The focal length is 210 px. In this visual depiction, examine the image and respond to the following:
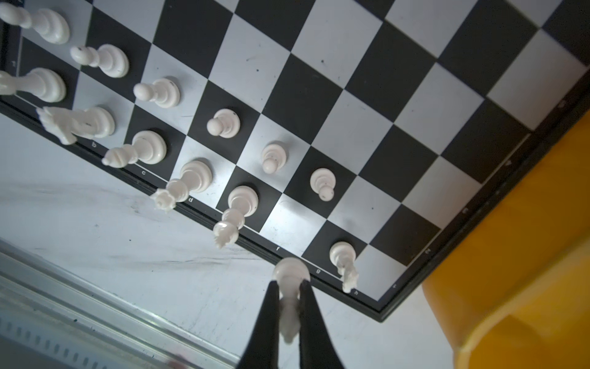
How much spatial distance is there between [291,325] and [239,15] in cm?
14.1

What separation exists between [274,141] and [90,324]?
282mm

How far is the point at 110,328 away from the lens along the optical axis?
0.22m

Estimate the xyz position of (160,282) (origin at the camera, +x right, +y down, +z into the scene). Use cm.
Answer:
(-12.2, 9.6, 19.8)

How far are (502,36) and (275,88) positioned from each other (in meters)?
0.12

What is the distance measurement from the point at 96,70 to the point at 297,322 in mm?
170

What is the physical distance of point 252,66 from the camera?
11.9 centimetres

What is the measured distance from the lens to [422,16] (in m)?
0.11

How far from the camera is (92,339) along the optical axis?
0.23 metres

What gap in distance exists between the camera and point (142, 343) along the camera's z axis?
0.744 ft

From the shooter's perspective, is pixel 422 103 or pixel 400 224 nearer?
pixel 422 103

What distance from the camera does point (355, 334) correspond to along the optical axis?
0.659 feet

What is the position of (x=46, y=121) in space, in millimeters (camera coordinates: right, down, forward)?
(-123, -25, 105)

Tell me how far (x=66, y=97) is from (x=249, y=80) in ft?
0.39

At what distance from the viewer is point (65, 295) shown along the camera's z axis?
0.696 ft

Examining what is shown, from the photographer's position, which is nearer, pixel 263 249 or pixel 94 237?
pixel 263 249

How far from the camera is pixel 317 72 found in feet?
0.39

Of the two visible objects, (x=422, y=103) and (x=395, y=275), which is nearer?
(x=422, y=103)

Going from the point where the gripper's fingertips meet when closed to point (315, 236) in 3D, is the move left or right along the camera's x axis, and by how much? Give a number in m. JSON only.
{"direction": "right", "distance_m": 0.021}

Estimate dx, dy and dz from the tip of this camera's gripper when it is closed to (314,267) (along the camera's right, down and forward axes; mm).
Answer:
(22, 16, 63)

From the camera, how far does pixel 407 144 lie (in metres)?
0.13

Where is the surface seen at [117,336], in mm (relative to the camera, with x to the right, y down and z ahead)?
(-186, 165, 225)

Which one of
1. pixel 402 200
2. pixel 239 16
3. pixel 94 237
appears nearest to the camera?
pixel 239 16

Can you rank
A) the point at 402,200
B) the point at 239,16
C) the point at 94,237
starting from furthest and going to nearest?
the point at 94,237 → the point at 402,200 → the point at 239,16

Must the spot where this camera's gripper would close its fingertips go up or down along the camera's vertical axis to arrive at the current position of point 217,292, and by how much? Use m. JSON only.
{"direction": "down", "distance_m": 0.055}

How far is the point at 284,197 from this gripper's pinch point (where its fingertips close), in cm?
5.9

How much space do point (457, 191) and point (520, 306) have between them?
0.06 meters
